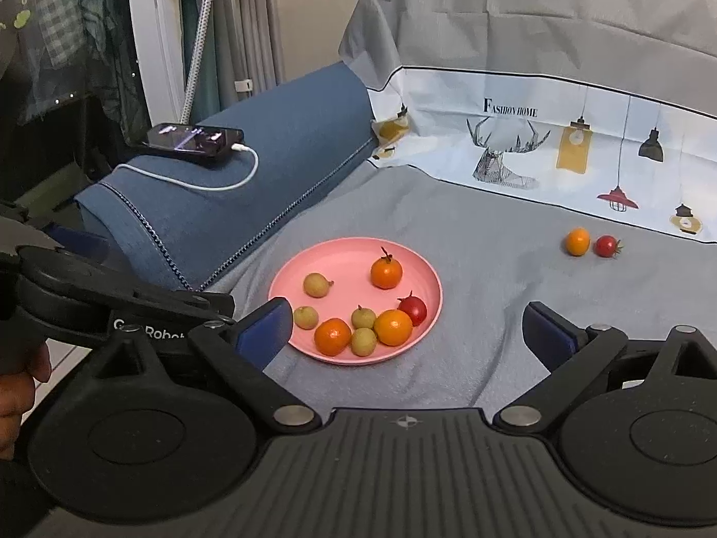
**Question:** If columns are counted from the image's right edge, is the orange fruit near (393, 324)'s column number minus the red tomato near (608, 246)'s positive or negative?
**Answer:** positive

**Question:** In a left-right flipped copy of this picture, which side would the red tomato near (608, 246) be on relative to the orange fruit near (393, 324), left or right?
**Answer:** left

